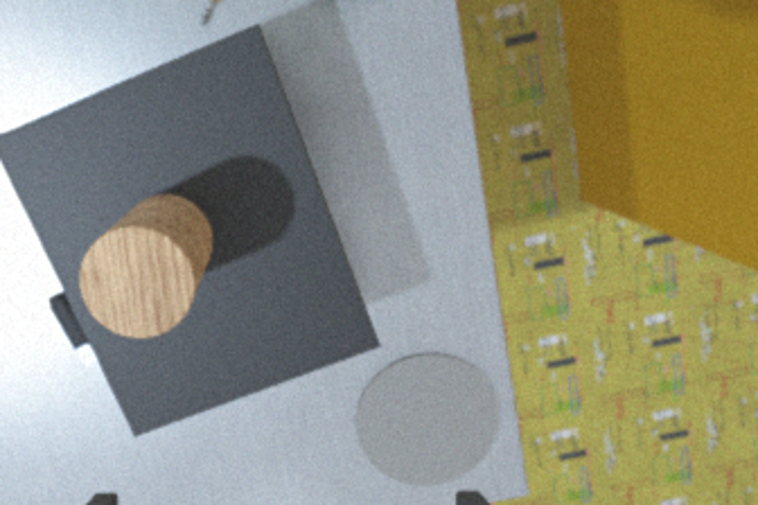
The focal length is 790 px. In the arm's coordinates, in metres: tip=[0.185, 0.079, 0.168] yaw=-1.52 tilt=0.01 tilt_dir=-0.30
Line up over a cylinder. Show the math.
Cylinder: at (147, 267)
Where the gripper would land: (282, 268)
Gap right in the picture ≈ -0.051 m
Gap up in the picture ≈ 0.021 m
Picture right, in the arm's axes = (cos(yaw), sin(yaw)) = (cos(-1.52), sin(-1.52)) = (0.051, -0.999)
Picture up, in the arm's axes = (-sin(yaw), cos(yaw)) = (0.999, 0.051)
Move = gap right · picture right + gap up · picture up = -0.051 · (0.051, -0.999) + 0.021 · (0.999, 0.051) = (0.018, 0.052) m
Target = tip + move = (0.185, 0.079) + (0.018, 0.052) = (0.203, 0.131) m
Length of the move = √(0.018² + 0.052²) = 0.055 m
Lined up before the move (within 0.02 m)? 0.055 ≥ 0.02, so no
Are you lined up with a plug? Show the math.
Plug: at (71, 325)
Where the gripper would land: (282, 268)
Gap right in the picture ≈ -0.127 m
Gap up in the picture ≈ -0.051 m
Picture right, in the arm's axes = (cos(yaw), sin(yaw)) = (cos(-1.52), sin(-1.52)) = (0.051, -0.999)
Picture up, in the arm's axes = (-sin(yaw), cos(yaw)) = (0.999, 0.051)
Move = gap right · picture right + gap up · picture up = -0.127 · (0.051, -0.999) + (-0.051) · (0.999, 0.051) = (-0.057, 0.124) m
Target = tip + move = (0.185, 0.079) + (-0.057, 0.124) = (0.128, 0.203) m
Length of the move = √((-0.057)² + 0.124²) = 0.136 m
Lined up (within 0.02 m)? 0.136 ≥ 0.02, so no
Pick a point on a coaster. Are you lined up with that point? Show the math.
Coaster: at (427, 418)
Where the gripper would land: (282, 268)
Gap right in the picture ≈ 0.090 m
Gap up in the picture ≈ -0.117 m
Picture right, in the arm's axes = (cos(yaw), sin(yaw)) = (cos(-1.52), sin(-1.52)) = (0.051, -0.999)
Picture up, in the arm's axes = (-sin(yaw), cos(yaw)) = (0.999, 0.051)
Move = gap right · picture right + gap up · picture up = 0.090 · (0.051, -0.999) + (-0.117) · (0.999, 0.051) = (-0.112, -0.096) m
Target = tip + move = (0.185, 0.079) + (-0.112, -0.096) = (0.073, -0.017) m
Length of the move = √((-0.112)² + (-0.096)²) = 0.148 m
Lined up (within 0.02 m)? 0.148 ≥ 0.02, so no
